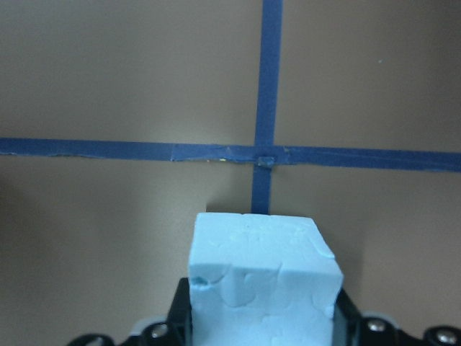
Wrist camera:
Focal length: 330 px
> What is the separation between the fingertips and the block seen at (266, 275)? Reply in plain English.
The Euclidean distance from the gripper fingertips to the block seen at (266, 275) is 38 mm.
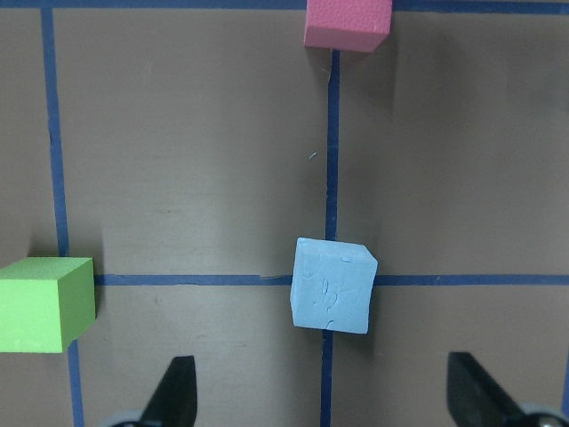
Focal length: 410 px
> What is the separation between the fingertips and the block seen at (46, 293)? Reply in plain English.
The Euclidean distance from the gripper fingertips to the block seen at (46, 293) is 261 mm.
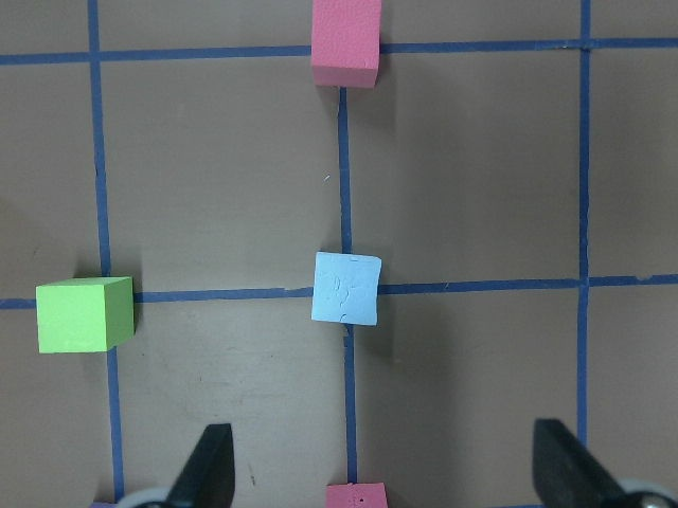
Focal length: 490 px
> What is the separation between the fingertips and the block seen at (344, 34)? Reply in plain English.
The Euclidean distance from the gripper fingertips to the block seen at (344, 34) is 382 mm.
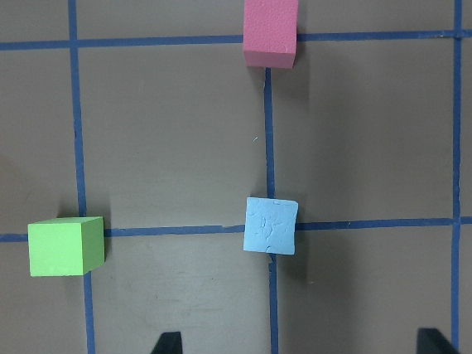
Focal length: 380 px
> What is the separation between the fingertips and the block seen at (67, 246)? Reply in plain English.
The Euclidean distance from the gripper fingertips to the block seen at (67, 246) is 381 mm.
